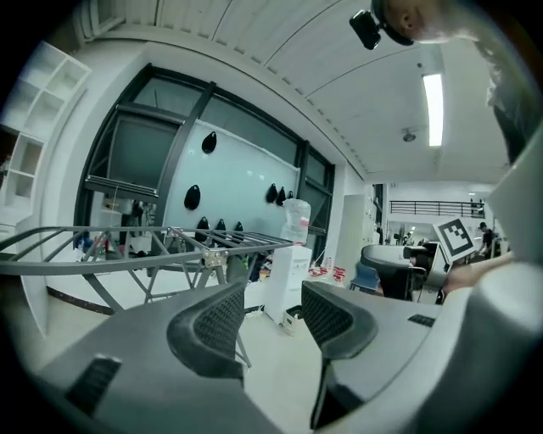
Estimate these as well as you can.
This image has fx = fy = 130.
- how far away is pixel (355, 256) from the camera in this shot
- 182.0 centimetres
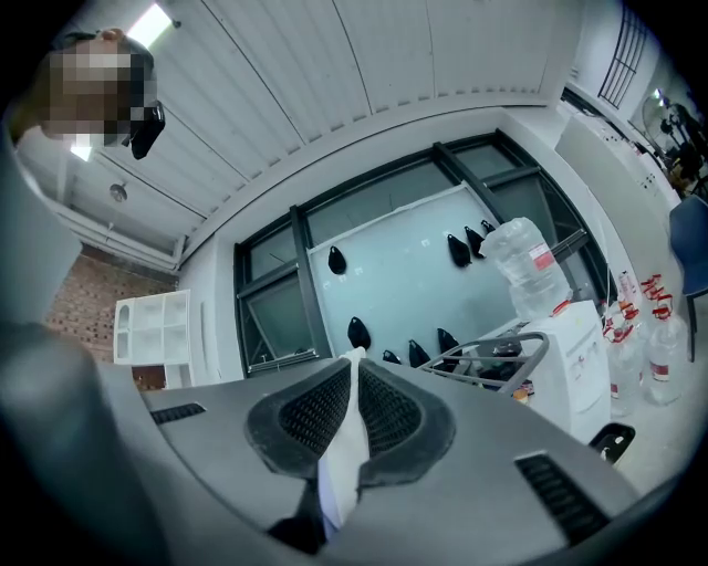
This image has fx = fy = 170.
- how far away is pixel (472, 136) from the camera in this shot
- 131.9 centimetres
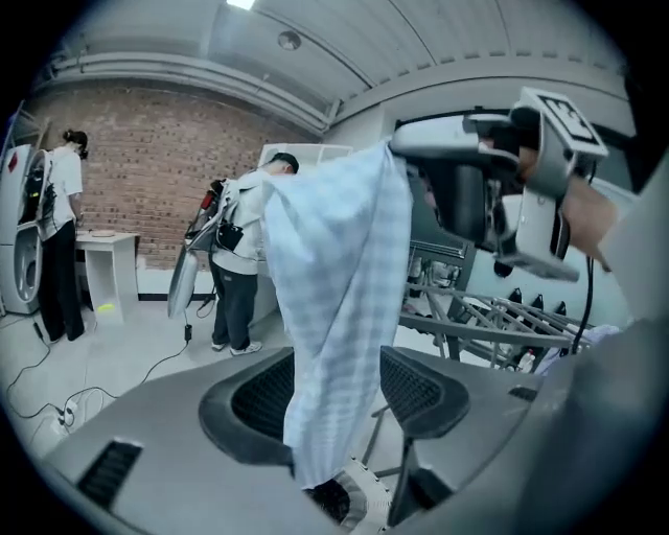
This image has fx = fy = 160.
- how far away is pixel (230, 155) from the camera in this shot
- 138.7 centimetres
